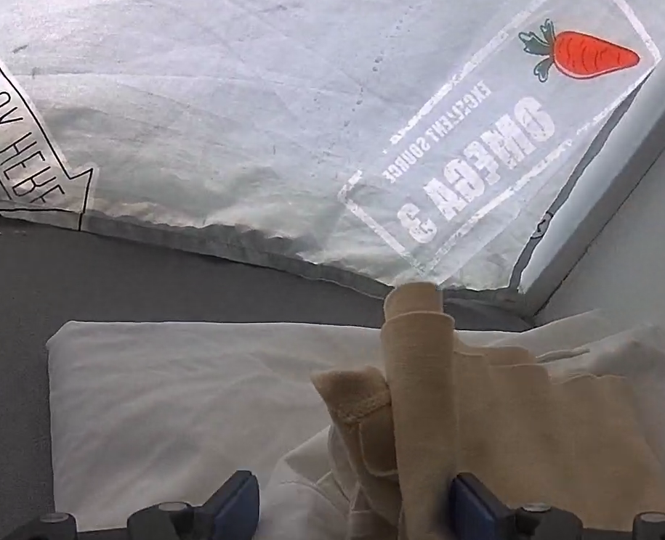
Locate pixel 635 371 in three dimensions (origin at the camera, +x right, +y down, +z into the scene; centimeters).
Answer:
(15.9, 4.9, 24.9)

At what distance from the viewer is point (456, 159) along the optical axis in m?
0.322

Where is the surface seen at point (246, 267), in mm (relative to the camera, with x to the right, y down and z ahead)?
(-50, -2, 314)

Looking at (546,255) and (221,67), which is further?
(546,255)

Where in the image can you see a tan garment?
(571, 428)

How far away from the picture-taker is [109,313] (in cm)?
24.5

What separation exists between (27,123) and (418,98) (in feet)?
0.723

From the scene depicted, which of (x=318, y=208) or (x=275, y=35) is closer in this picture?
(x=275, y=35)

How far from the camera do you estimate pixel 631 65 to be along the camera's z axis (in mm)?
282

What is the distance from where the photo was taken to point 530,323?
1.307ft

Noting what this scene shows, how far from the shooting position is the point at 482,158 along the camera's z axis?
323 millimetres

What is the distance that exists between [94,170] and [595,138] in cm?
30.9

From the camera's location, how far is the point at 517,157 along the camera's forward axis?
32.4 cm

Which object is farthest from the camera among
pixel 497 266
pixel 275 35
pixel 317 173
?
pixel 497 266

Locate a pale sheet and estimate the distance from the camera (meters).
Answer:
(223, 14), 0.258 meters

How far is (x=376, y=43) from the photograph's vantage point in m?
0.274

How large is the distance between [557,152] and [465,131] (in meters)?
0.068

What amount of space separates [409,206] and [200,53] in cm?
15.8

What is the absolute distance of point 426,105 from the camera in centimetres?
29.8
